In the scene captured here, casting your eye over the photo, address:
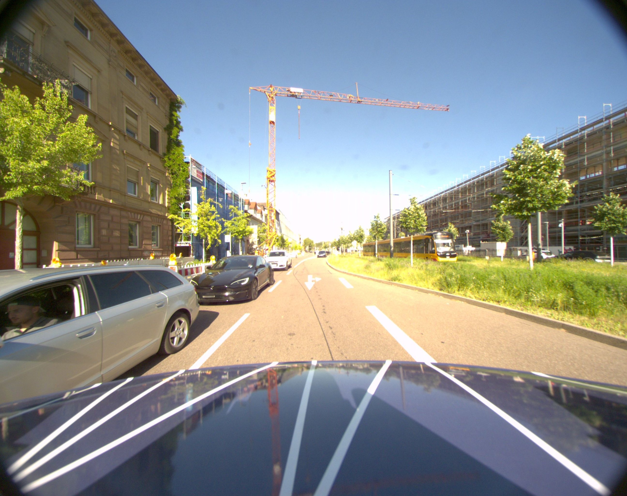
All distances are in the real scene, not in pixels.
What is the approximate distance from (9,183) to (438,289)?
42.1ft

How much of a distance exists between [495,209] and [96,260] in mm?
19406

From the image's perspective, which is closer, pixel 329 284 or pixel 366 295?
pixel 366 295

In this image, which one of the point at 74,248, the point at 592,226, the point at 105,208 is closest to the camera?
the point at 74,248

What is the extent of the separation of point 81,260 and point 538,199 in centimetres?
2034

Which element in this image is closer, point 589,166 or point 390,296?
point 390,296

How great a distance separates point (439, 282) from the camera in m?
8.19

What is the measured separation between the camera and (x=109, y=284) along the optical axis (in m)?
2.76

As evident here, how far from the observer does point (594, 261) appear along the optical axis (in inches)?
748

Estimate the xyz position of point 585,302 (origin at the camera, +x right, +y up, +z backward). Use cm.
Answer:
(546, -105, -443)

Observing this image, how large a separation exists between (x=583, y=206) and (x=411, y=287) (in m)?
46.7

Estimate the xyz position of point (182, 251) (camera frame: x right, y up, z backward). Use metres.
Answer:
(-12.58, -0.09, -20.87)

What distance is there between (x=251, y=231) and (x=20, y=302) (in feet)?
80.6

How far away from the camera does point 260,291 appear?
8.67 m

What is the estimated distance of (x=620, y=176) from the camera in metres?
31.6

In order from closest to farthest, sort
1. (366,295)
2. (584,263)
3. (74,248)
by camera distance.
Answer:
(366,295), (74,248), (584,263)

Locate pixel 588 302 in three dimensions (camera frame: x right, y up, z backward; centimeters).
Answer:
(555, -106, -446)

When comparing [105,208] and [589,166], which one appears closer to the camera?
[105,208]

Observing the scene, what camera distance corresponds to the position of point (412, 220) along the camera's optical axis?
16994 millimetres

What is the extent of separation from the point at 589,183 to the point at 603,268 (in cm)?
3123

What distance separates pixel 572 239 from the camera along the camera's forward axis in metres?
40.9

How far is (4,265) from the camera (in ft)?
30.1

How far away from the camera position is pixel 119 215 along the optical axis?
13760 millimetres
